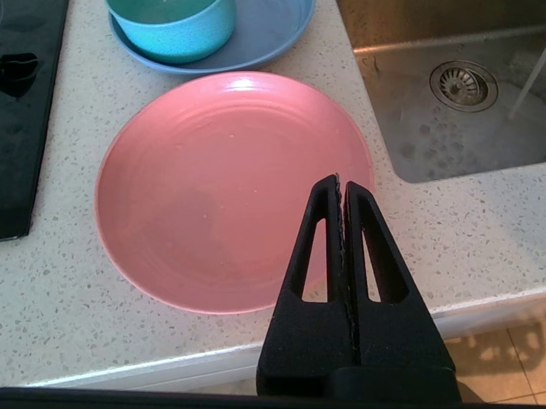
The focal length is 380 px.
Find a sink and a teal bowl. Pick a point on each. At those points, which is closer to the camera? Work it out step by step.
Sink: at (450, 145), depth ≈ 59.8 cm
Teal bowl: at (174, 23), depth ≈ 30.9 cm
Compare the depths: 30.9 < 59.8
Closer: teal bowl
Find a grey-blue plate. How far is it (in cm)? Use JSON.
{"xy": [271, 29], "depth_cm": 38.3}
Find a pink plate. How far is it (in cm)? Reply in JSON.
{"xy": [232, 190], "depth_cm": 30.1}
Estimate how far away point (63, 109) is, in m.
0.340
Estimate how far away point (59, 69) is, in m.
0.360
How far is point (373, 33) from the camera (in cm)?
66.0
